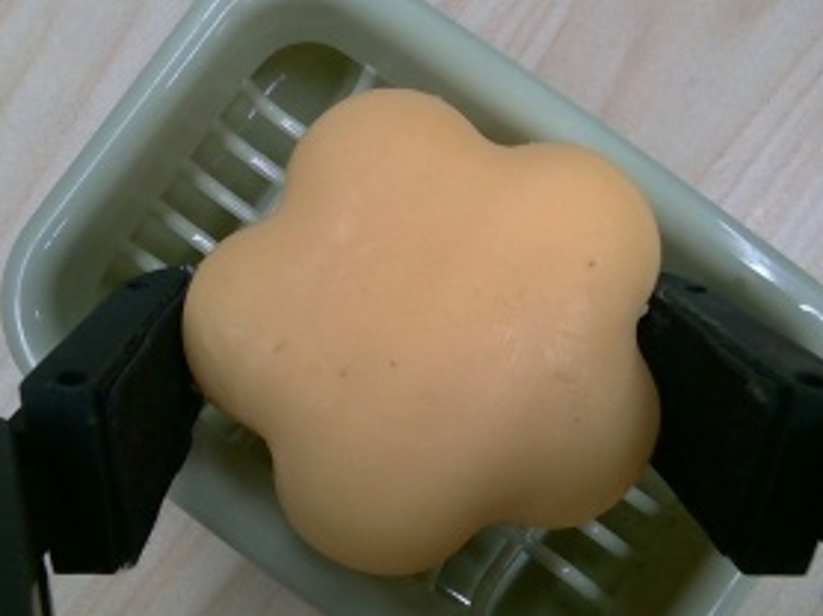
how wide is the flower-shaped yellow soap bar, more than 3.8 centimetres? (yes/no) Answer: Yes.
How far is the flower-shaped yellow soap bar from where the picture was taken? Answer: 7.7 centimetres.
